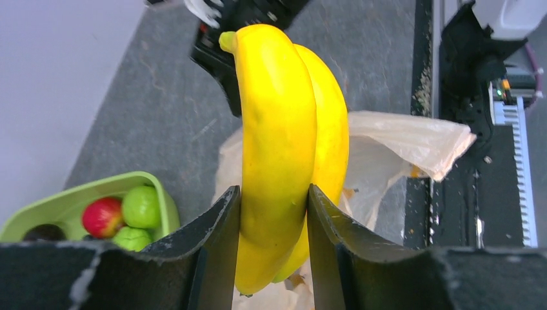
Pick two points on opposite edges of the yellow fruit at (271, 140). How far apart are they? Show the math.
Actual span ≈ 12.4 cm
Edges: (264, 24), (280, 267)
Span in pixels = √((280 − 264)² + (267 − 24)²) = 244 px
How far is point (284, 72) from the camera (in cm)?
12.2
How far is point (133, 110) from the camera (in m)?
0.650
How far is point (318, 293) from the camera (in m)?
0.100
